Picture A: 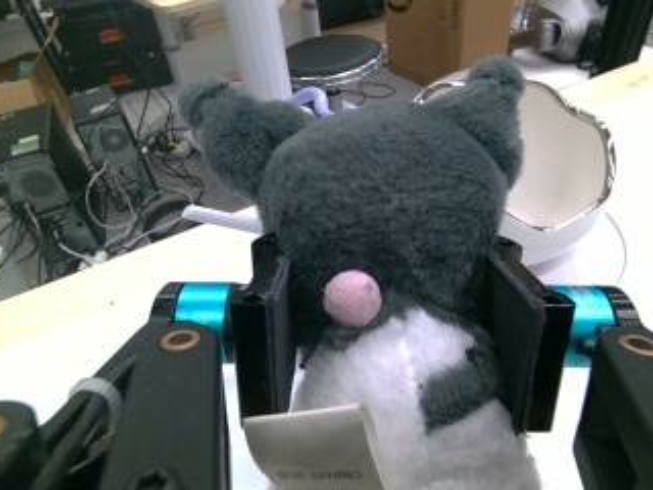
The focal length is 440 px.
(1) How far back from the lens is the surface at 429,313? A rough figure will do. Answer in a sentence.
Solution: From the lens, the surface at 429,313 is about 81 mm away.
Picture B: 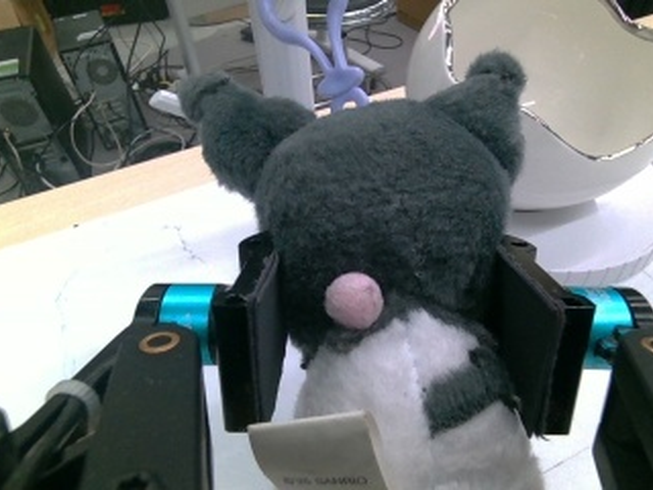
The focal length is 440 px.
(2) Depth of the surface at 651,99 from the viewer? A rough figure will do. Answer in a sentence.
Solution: From the viewpoint of this photo, the surface at 651,99 is 221 mm away.
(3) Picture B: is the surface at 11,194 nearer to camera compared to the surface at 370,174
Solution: no
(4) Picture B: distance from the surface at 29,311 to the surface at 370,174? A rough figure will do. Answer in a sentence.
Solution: The estimated distance from the surface at 370,174 to the surface at 29,311 is 231 mm.
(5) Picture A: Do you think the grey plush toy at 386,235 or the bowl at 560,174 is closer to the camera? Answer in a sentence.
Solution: Comparing the grey plush toy at 386,235 with the bowl at 560,174, the nearer to the camera is the grey plush toy.
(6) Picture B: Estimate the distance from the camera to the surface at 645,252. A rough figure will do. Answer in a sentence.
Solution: The distance between the lens and the surface at 645,252 is 222 mm.
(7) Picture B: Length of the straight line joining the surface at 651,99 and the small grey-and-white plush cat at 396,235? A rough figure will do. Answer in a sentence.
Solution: distance from the surface at 651,99 to the small grey-and-white plush cat at 396,235 is roughly 220 mm
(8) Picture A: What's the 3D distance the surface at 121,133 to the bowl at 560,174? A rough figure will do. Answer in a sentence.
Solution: Between the surface at 121,133 and the bowl at 560,174, the distance is 1412 mm.
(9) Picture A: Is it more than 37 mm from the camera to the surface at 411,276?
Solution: yes
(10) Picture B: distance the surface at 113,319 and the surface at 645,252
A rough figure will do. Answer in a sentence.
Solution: The estimated distance from the surface at 645,252 to the surface at 113,319 is 276 mm.
